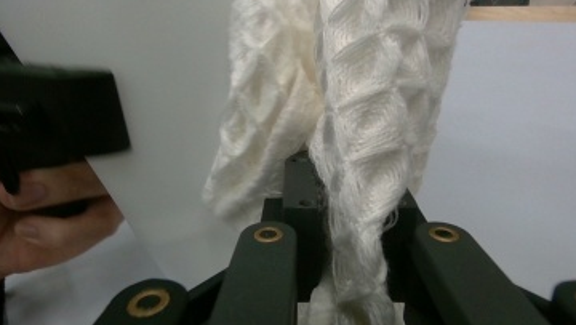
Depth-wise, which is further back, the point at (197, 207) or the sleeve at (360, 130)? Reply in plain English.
The point at (197, 207) is farther.
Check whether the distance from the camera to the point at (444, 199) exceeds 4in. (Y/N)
Y.
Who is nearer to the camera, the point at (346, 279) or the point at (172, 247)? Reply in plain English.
It's the point at (346, 279).
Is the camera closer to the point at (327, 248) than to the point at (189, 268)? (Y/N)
Y.
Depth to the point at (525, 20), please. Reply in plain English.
The point at (525, 20) sits about 14.5in away.
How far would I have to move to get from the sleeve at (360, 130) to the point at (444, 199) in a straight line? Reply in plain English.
Around 6.3in.
